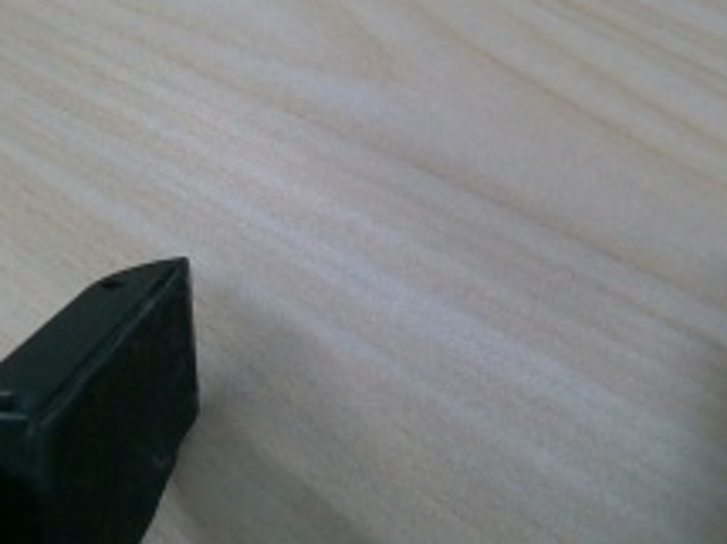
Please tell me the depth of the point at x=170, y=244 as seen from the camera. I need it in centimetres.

11.8

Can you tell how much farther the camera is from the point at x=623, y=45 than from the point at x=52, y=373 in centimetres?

6.7

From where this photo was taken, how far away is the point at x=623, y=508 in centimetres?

9.7

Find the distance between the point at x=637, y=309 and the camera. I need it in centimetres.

10.9

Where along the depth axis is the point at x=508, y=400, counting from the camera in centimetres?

10.4

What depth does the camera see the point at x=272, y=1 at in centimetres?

14.1

